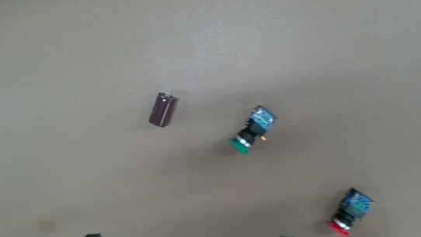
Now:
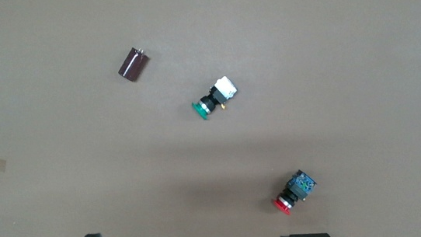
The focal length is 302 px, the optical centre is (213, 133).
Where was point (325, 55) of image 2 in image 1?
[365, 64]
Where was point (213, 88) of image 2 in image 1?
[250, 121]
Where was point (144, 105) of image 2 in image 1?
[180, 148]
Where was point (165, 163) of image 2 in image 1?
[211, 202]
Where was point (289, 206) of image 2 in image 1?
[346, 228]
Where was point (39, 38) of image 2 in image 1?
[62, 98]
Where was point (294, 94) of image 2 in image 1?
[337, 111]
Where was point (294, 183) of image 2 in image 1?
[349, 204]
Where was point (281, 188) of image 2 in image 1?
[335, 208]
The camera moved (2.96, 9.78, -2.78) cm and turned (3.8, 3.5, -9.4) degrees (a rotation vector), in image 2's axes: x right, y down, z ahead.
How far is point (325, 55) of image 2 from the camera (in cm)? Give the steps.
Match in image 1: (365, 64)
Lens distortion: small
Without the rotation = (365, 64) rotated by (-3.8, -3.5, 9.4) degrees = (348, 110)
Shift in y = 110 - 55 = 55 px
Pixels from centre = 110 - 133 = -23 px
Depth = (focal length * move down - pixels from centre * move ahead) / shift = (302 * 9.78 - (-23) * (-2.78)) / 55 = (2953.56 - 63.94) / 55 = 2889.62 / 55 = 52.5 cm
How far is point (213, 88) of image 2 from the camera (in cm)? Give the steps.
Match in image 1: (250, 121)
Lens distortion: small
Without the rotation = (250, 121) rotated by (-3.8, -3.5, 9.4) degrees = (231, 146)
Shift in y = 146 - 88 = 58 px
Pixels from centre = 146 - 133 = 13 px
Depth = (focal length * move down - pixels from centre * move ahead) / shift = (302 * 9.78 - 13 * (-2.78)) / 58 = (2953.56 - (-36.14)) / 58 = 2989.7 / 58 = 51.5 cm
